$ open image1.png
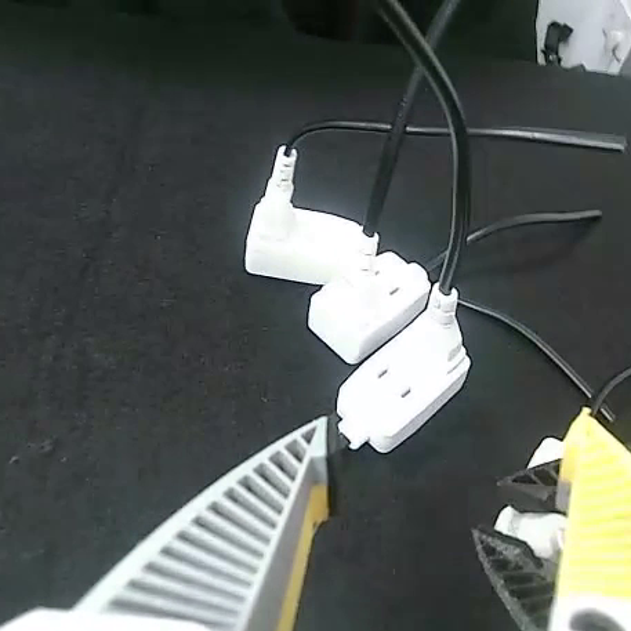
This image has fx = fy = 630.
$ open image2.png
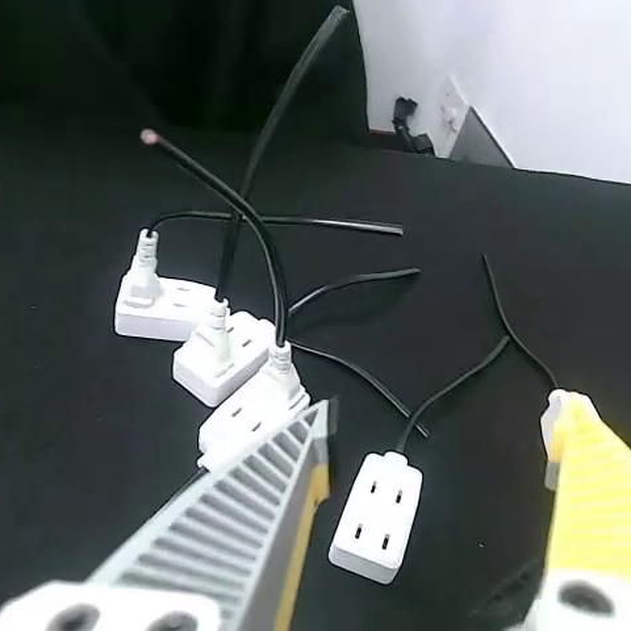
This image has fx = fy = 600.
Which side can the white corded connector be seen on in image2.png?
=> Left.
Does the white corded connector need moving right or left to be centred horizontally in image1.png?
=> Left.
